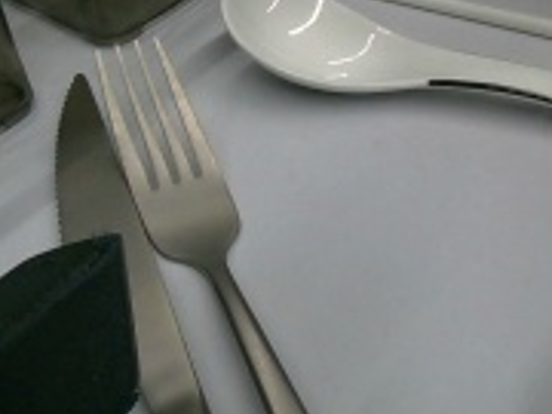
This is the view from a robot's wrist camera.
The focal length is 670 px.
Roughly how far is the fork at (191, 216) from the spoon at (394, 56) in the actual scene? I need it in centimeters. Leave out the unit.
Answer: 8.5
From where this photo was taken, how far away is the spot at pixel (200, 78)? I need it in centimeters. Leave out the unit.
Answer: 22.1
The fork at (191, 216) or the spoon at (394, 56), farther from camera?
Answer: spoon
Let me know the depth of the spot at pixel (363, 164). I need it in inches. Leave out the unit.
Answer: 7.6
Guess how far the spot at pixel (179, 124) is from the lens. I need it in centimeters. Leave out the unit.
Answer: 20.7
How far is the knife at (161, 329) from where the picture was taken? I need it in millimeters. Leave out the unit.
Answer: 158
